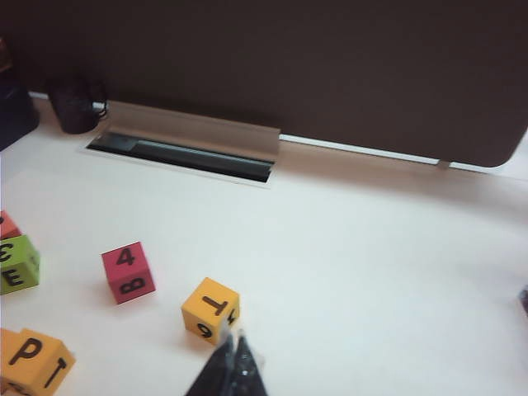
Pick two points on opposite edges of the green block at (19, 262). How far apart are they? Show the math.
Physical size ≈ 7.1 cm
Edge pixels: (19, 236), (19, 289)
Size in pixels = 289 − 236 = 53 px
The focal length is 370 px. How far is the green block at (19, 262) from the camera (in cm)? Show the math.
Distance = focal length × physical size ÷ size in pixels = 370 × 7.1 ÷ 53 = 49.6 cm
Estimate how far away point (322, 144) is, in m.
0.79
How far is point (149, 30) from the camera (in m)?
0.68
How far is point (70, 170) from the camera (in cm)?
70.0
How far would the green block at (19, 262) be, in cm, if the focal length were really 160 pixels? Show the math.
Distance = focal length × physical size ÷ size in pixels = 160 × 7.1 ÷ 53 = 21.4 cm
